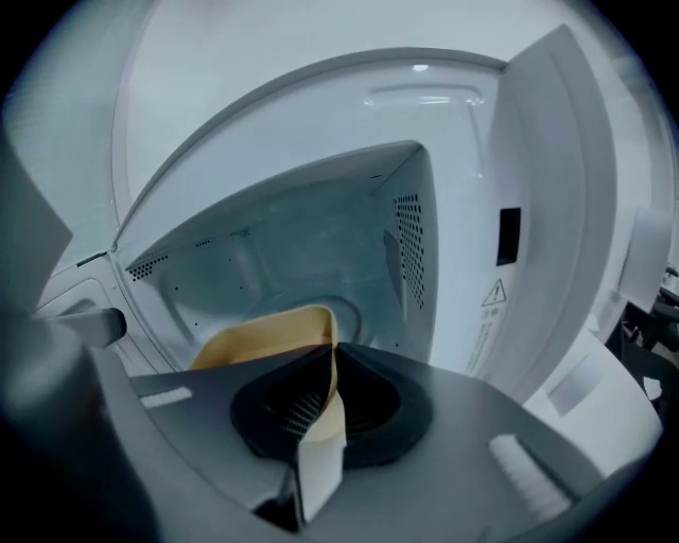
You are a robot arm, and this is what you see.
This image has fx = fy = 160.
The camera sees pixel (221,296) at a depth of 25.7 cm.
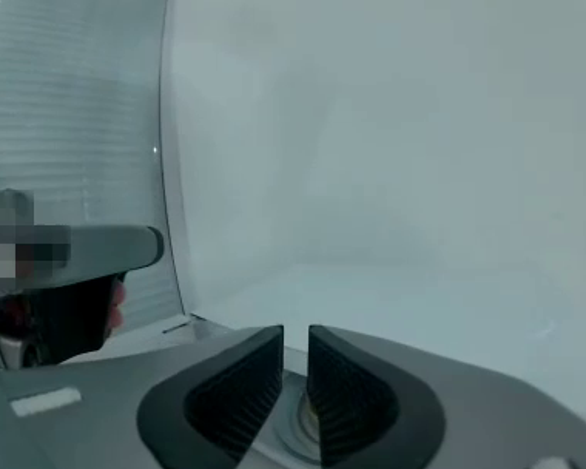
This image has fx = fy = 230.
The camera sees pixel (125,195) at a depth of 44.1 cm.
